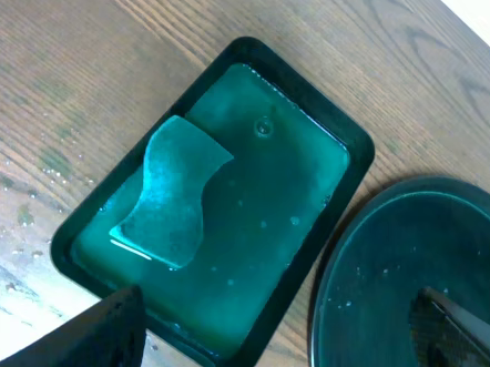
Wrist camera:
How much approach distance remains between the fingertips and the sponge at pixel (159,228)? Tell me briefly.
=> Approximately 0.173 m.
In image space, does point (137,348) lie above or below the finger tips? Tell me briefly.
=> In the image, point (137,348) is below the finger tips.
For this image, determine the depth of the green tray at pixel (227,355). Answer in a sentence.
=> I'd estimate 0.320 m.
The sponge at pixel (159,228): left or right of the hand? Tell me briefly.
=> Left for the sponge at pixel (159,228).
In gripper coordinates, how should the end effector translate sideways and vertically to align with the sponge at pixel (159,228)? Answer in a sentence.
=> The alignment correction needed for the sponge at pixel (159,228) in the gripper's frame is 0.096 m left and 0.093 m down.
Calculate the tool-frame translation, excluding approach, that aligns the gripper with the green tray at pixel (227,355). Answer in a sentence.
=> The gripper should go 0.045 m left and 0.211 m down.
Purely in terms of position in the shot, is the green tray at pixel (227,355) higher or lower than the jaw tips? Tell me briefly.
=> The green tray at pixel (227,355) is lower in the shot.
